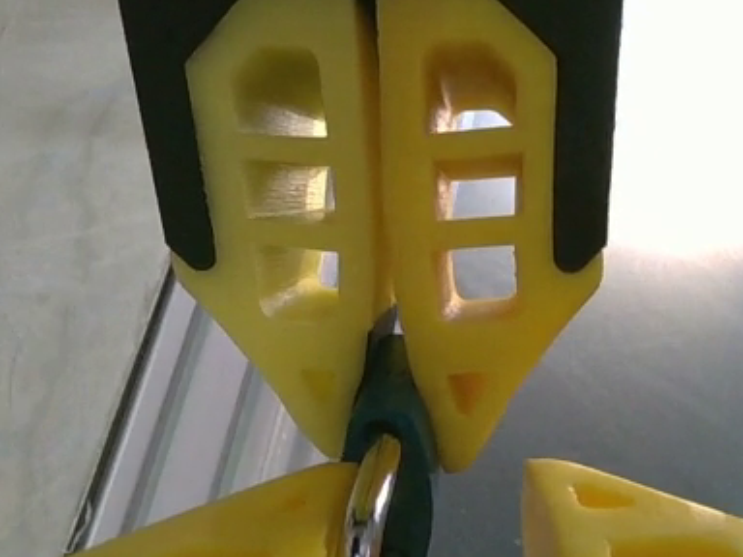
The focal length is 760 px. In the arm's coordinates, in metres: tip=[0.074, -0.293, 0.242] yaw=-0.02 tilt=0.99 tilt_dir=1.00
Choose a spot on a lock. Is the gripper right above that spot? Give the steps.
Lock: pixel (409, 463)
Spot straight below the gripper: (438, 502)
Error right in the picture ≈ -0.005 m
Error up in the picture ≈ 0.004 m
Picture right, in the arm's axes = (cos(yaw), sin(yaw)) = (cos(-0.02), sin(-0.02)) = (1.000, -0.020)
Picture up, in the arm's axes = (-sin(yaw), cos(yaw)) = (0.020, 1.000)
Move = error right × picture right + error up × picture up = -0.005 × (1.000, -0.020) + 0.004 × (0.020, 1.000) = (-0.005, 0.004) m
Goal = tip + move = (0.074, -0.293) + (-0.005, 0.004) = (0.069, -0.289) m
Length of the move = √((-0.005)² + 0.004²) = 0.006 m
Lined up (within 0.02 m)? 0.006 < 0.02, so yes
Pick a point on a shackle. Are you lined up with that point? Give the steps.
Shackle: pixel (372, 528)
Spot straight below the gripper: (438, 502)
Error right in the picture ≈ -0.016 m
Error up in the picture ≈ -0.002 m
Picture right, in the arm's axes = (cos(yaw), sin(yaw)) = (cos(-0.02), sin(-0.02)) = (1.000, -0.020)
Picture up, in the arm's axes = (-sin(yaw), cos(yaw)) = (0.020, 1.000)
Move = error right × picture right + error up × picture up = -0.016 × (1.000, -0.020) + (-0.002) × (0.020, 1.000) = (-0.016, -0.002) m
Goal = tip + move = (0.074, -0.293) + (-0.016, -0.002) = (0.058, -0.295) m
Length of the move = √((-0.016)² + (-0.002)²) = 0.016 m
Lined up (within 0.02 m)? 0.016 < 0.02, so yes
